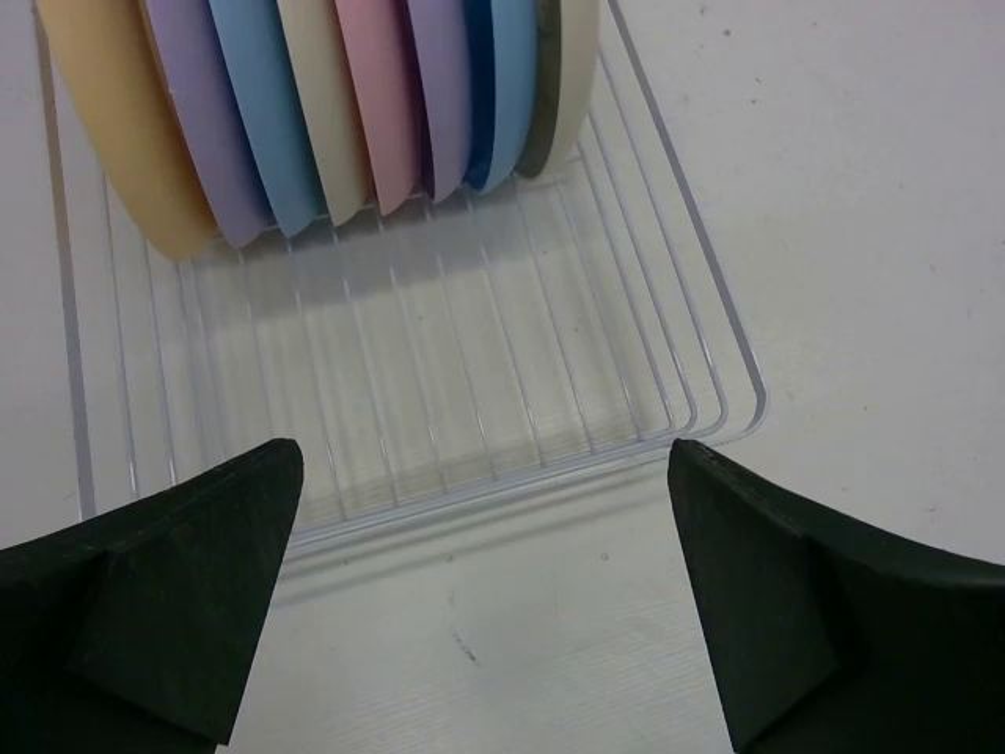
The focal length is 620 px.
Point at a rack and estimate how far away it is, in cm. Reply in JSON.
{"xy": [473, 352], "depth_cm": 39.2}
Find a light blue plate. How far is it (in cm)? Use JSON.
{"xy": [248, 27], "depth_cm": 23.9}
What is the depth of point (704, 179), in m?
0.429
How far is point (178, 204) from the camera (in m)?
0.290
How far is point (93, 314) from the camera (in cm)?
39.2
